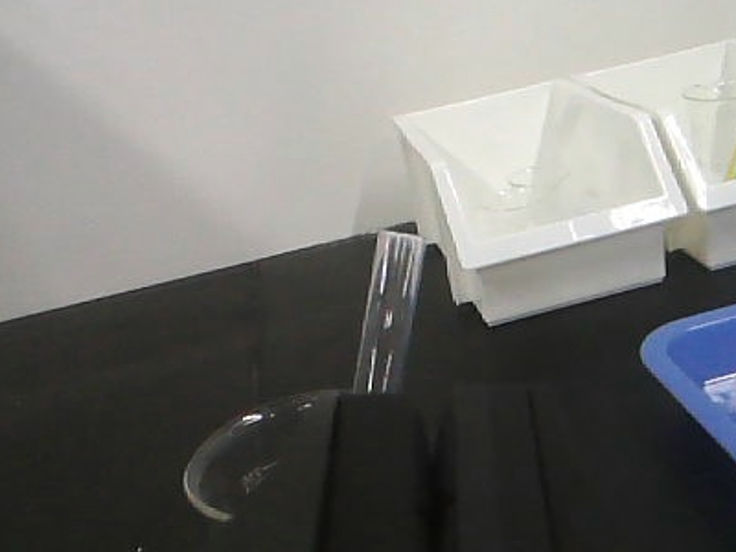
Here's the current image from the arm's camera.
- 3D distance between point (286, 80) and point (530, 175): 9.3 in
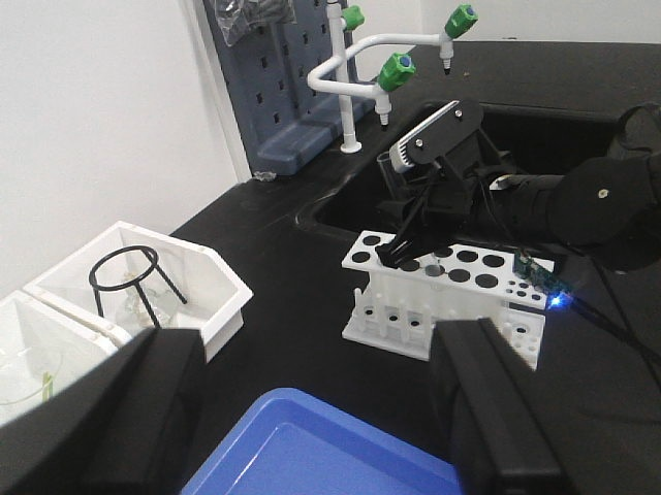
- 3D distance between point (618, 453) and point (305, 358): 22.0 in
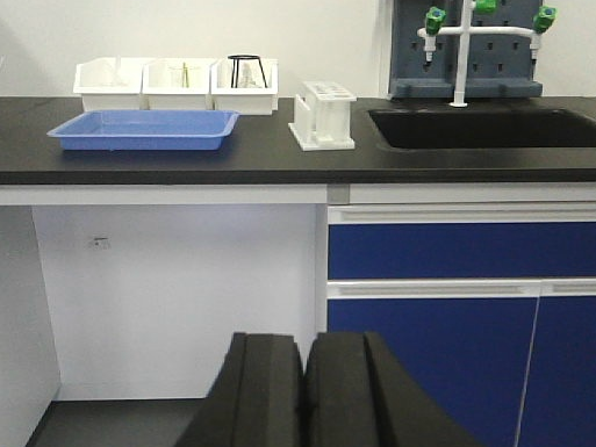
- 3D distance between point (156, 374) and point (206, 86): 29.8 in
